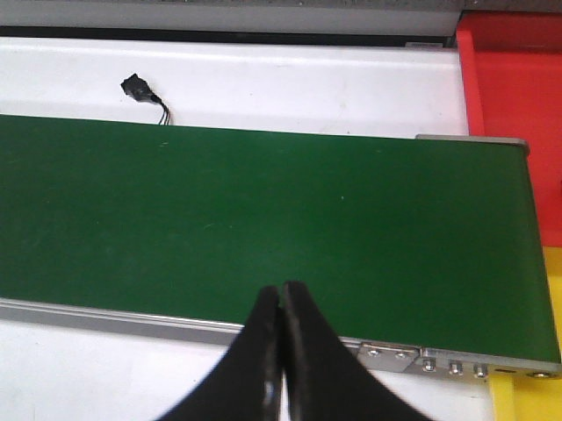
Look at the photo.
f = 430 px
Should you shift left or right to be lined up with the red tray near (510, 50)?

right

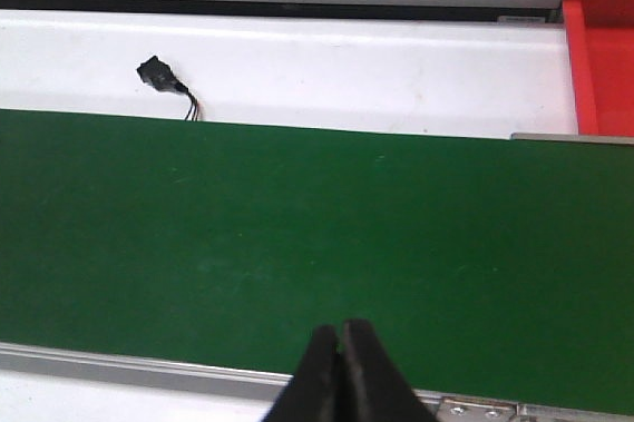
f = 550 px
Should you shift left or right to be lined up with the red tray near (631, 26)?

right

